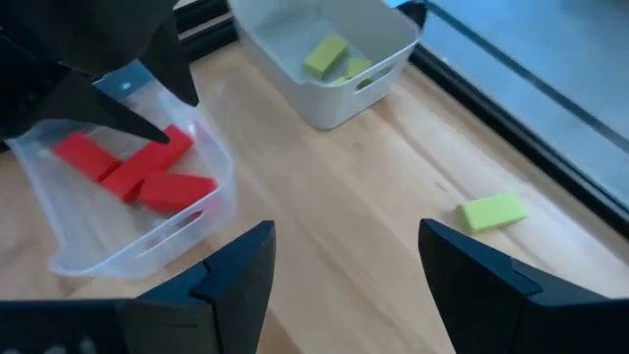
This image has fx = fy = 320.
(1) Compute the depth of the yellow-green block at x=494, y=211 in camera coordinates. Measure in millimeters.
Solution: 317 millimeters
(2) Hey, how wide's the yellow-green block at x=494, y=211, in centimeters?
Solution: 3.0 centimeters
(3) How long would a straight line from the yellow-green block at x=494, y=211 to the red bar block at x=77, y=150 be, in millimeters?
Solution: 422 millimeters
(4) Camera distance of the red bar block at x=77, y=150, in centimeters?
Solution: 31.6 centimeters
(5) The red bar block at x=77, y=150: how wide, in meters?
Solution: 0.030 meters
